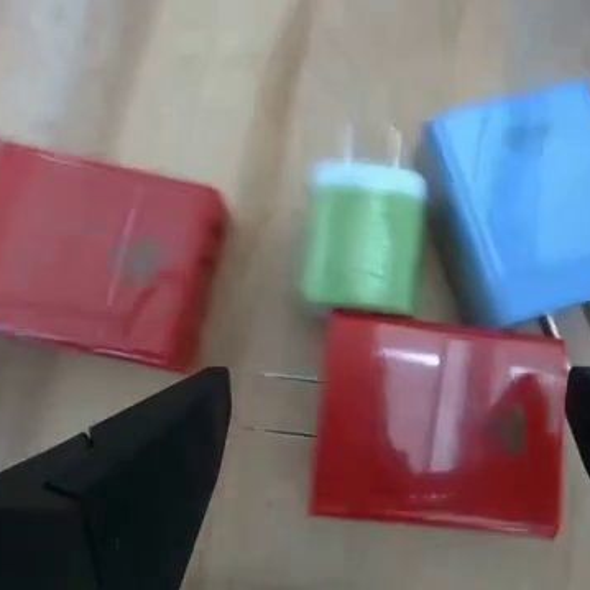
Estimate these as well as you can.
As the image shows it, is the red block seen at (444, 395) left or right of the light blue charger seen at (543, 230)? -> Left.
I need to know whether the red block seen at (444, 395) is narrow enough for fingers that open to 90 mm. Is it? True or false? -> True.
To land on the red block seen at (444, 395), should the light blue charger move up or down on screen? -> Down.
